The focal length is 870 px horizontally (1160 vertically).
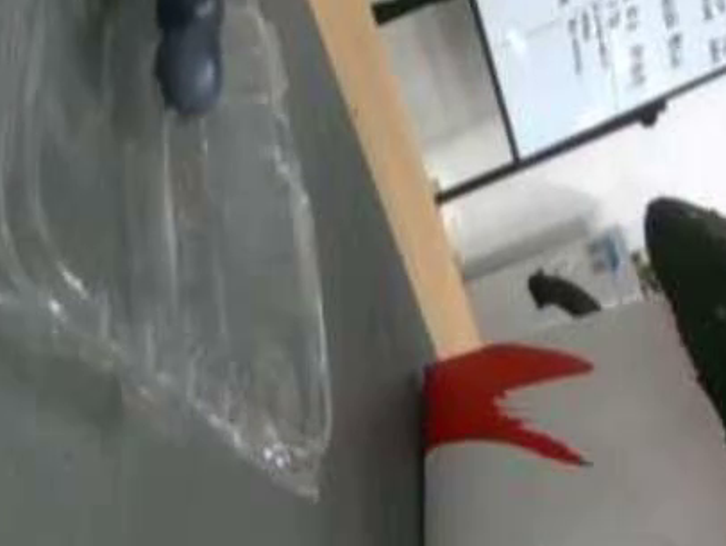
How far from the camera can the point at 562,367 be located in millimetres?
503

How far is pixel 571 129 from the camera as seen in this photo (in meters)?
2.852

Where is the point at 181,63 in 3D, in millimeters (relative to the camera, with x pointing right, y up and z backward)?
(-46, 40, -216)

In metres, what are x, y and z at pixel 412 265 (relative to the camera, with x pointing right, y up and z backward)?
(0.032, 0.005, -0.628)

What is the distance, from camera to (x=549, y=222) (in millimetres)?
3124

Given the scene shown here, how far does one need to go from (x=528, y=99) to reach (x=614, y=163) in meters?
0.403

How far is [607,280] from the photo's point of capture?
314.3cm

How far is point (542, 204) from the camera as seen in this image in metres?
3.097

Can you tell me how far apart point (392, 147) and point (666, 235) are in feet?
1.843

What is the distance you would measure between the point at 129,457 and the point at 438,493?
29.4cm

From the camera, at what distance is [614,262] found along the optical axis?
10.343ft

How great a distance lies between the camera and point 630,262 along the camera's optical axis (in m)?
3.133

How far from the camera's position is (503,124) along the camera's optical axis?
298.1 cm

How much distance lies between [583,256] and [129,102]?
9.950 ft

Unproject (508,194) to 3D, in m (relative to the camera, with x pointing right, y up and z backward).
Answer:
(0.478, 0.206, -3.079)

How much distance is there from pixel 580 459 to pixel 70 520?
1.037 feet

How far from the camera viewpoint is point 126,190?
22.3 cm

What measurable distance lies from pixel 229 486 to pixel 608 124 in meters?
2.735
